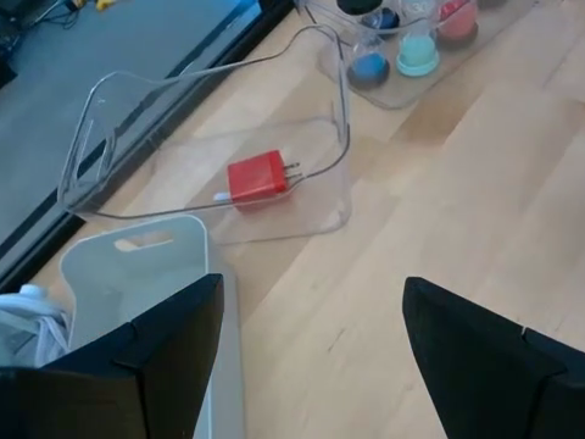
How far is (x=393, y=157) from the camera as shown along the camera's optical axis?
1.299 feet

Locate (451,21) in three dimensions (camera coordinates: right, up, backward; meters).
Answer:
(0.163, 0.203, -0.410)

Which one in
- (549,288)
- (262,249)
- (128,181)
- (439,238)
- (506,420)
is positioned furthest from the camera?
(128,181)

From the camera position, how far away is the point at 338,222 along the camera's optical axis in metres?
0.38

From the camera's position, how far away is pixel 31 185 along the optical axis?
71.17 inches

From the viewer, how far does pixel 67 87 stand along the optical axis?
2.12 m

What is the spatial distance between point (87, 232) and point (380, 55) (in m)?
0.39

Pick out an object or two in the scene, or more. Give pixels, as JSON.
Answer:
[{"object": "clear tray", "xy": [113, 116]}]

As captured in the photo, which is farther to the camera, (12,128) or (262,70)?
(12,128)

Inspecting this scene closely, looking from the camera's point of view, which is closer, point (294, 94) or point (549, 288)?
point (549, 288)

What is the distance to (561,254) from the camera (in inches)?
12.43

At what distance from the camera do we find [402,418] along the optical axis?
11.26 inches

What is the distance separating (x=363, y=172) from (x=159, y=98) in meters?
0.29

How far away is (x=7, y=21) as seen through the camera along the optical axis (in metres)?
2.52

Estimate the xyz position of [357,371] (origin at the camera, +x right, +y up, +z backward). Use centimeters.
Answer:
(5.1, -11.9, -30.9)

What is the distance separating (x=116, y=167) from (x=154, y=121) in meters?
0.08

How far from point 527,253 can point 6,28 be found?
3255 millimetres

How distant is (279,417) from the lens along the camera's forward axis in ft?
1.00
